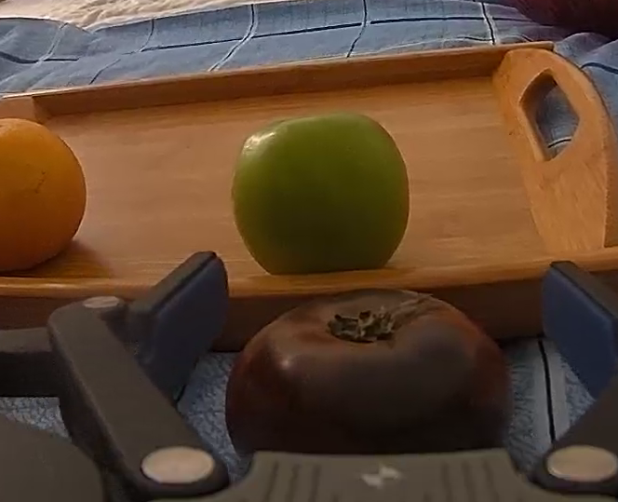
Seen from the camera, the green apple located at (319, 194) lies at a depth of two hundred three millimetres.
Seen from the camera, the dark brown fruit located at (369, 372) lies at a depth of one hundred seventeen millimetres.
Seen from the camera, the wooden tray located at (466, 139) lies at a depth of three hundred twenty-three millimetres.
Seen from the camera, point (328, 41) lies at a depth of five hundred fifty-five millimetres.
Seen from the camera, point (445, 481) lies at a depth of sixty millimetres.
Seen from the camera, point (329, 148) lies at a depth of two hundred four millimetres.
Of point (184, 78) and point (412, 237), the camera is farther from point (184, 78).
